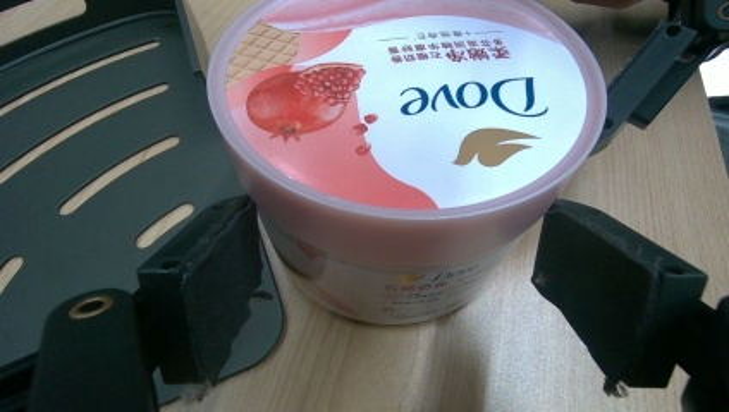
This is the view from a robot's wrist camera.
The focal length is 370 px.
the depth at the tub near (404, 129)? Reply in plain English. I'd estimate 74 mm.
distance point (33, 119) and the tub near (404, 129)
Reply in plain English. It's about 207 mm.
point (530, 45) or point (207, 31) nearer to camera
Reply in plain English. Going with point (530, 45).
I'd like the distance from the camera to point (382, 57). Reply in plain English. Approximately 84 mm.
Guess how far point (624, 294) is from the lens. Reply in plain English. Maybe 61 mm.
